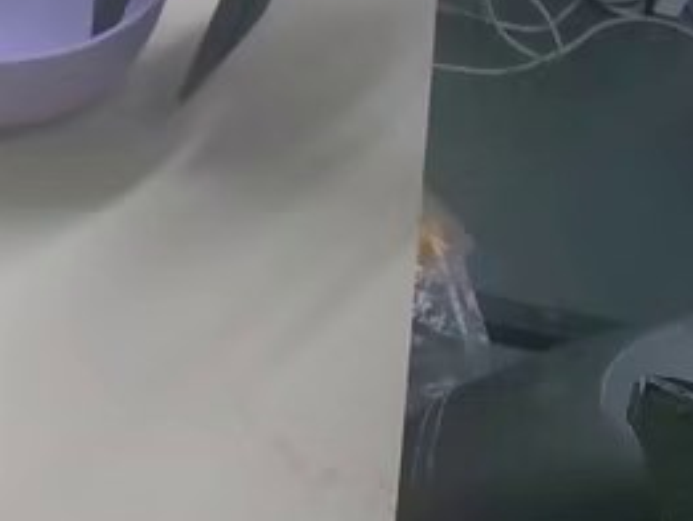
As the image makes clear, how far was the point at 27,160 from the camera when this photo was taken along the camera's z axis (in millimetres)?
339

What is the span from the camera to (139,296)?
1.041ft

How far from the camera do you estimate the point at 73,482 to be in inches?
10.86

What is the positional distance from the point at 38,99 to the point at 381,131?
4.70 inches

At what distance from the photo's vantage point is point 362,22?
1.348ft

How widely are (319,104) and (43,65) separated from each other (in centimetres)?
10.3

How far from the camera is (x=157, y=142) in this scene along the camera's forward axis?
0.355 m

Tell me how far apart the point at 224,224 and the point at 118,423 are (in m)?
0.081

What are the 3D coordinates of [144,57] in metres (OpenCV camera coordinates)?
(-0.073, -0.073, 0.380)

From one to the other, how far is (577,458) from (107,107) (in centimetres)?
23.4

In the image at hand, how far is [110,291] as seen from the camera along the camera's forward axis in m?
0.316

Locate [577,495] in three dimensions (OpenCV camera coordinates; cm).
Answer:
(9.4, 9.7, 44.1)

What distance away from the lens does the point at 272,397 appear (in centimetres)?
30.6

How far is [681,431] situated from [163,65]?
308 mm

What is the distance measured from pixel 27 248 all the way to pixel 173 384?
0.065 meters

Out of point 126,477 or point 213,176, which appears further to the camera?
point 213,176

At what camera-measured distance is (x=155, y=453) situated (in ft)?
0.942

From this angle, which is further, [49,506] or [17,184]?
[17,184]

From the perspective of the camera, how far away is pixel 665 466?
0.332 feet

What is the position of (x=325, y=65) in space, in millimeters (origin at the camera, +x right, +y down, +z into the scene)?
(-9, -71, 393)
